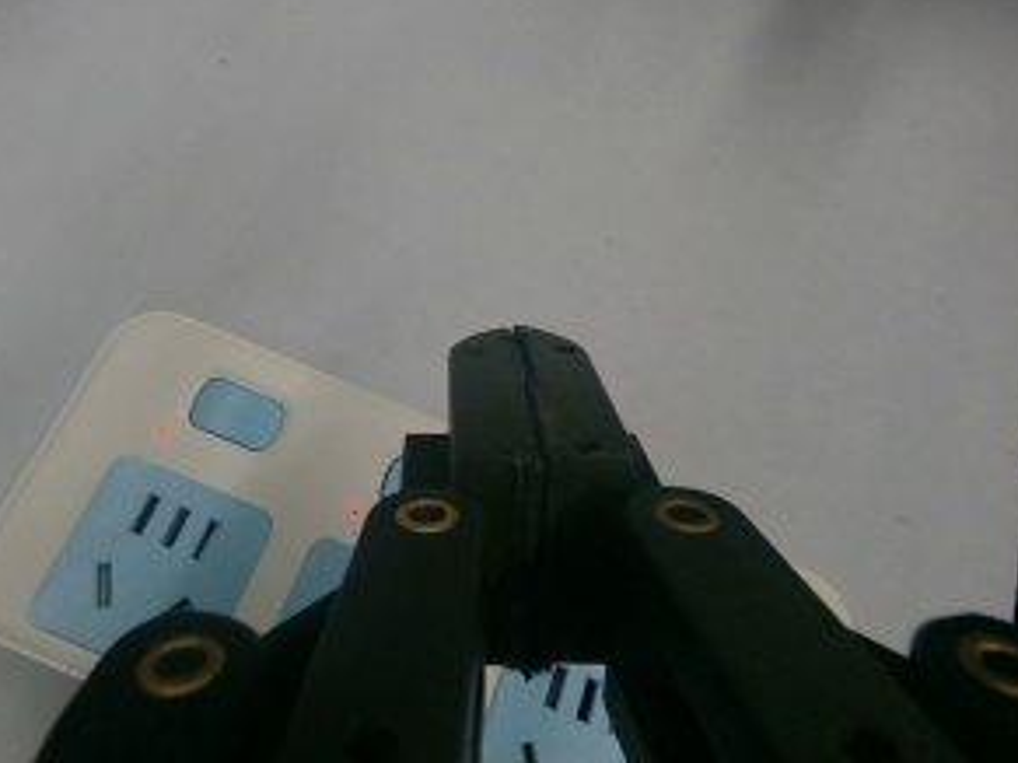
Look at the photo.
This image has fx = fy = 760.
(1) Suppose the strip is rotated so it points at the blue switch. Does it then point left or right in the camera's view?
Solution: right
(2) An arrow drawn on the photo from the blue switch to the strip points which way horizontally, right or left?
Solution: left
